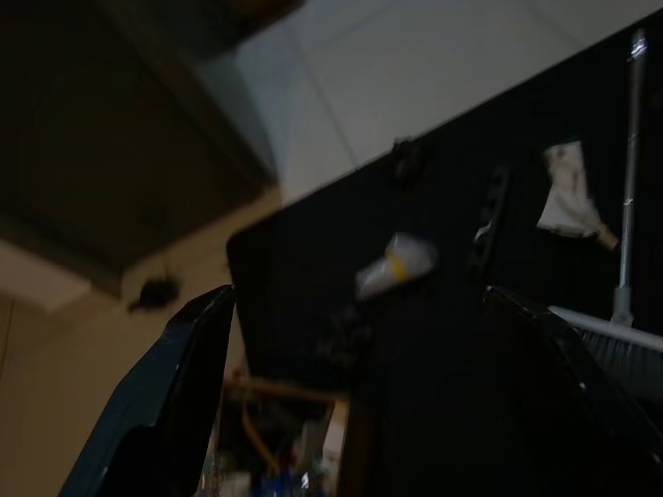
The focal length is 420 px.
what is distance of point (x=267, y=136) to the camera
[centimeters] about 93.9 centimeters
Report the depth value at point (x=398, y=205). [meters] about 0.713 meters
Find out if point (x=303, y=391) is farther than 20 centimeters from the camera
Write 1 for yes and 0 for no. 1
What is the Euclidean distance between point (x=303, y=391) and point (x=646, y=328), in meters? about 0.423 meters
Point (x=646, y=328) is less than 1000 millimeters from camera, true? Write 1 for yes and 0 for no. 1
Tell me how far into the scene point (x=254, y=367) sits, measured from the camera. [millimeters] about 668 millimeters
